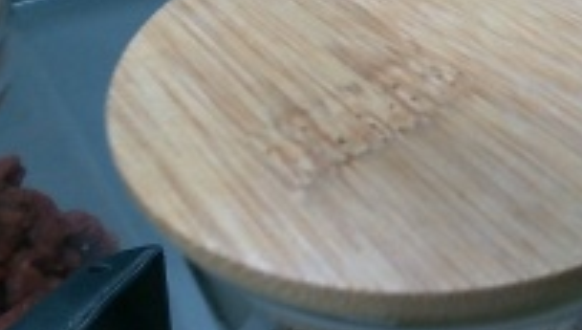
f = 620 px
Prompt: Okay, the point at (61, 222) versus the jar seen at (425, 248): which one's closer to the camera?
Response: the jar seen at (425, 248)

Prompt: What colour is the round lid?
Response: The round lid is light tan.

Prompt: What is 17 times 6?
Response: 17 times 6 is 102.

Prompt: Looking at this photo, is the point at (265, 24) farther from the camera than the point at (543, 199)?
Response: yep

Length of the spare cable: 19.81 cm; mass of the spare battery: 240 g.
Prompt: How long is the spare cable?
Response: 19.81 cm

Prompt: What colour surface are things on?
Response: A blue-grey surface

Prompt: I'd like the distance from the camera to the point at (1, 12).
Response: 0.105 metres

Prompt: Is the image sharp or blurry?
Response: Somewhat blurry

